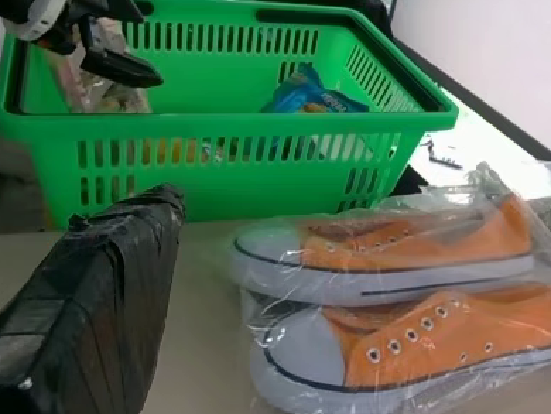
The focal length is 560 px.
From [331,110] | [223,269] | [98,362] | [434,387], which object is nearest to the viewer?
[98,362]

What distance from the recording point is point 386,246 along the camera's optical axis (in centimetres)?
43.0

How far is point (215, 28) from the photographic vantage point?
642 mm

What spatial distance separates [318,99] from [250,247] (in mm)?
291

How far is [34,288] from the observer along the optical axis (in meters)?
0.07

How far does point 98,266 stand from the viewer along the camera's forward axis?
71 mm

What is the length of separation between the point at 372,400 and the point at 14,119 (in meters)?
0.30

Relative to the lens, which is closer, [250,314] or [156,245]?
[156,245]

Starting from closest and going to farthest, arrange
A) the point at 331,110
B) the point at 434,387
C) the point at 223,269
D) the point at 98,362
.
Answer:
the point at 98,362, the point at 434,387, the point at 223,269, the point at 331,110

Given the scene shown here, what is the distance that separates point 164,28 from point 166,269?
1.902 feet

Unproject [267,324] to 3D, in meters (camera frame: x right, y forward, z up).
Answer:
(-0.005, 0.369, -0.075)

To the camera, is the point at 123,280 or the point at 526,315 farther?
the point at 526,315

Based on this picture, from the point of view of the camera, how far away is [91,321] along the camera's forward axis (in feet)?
0.22

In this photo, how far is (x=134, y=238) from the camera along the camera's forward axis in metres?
0.08

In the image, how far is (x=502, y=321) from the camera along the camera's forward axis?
398 millimetres

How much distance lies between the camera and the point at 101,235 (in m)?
0.08

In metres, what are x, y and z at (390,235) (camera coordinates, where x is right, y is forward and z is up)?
(0.093, 0.449, -0.022)

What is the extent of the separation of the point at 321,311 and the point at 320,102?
12.74 inches

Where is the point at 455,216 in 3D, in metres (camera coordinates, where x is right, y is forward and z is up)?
(0.155, 0.473, -0.008)

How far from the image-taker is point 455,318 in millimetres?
389

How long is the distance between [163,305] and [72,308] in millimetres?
31

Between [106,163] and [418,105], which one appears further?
[418,105]

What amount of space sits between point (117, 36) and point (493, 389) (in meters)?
0.39
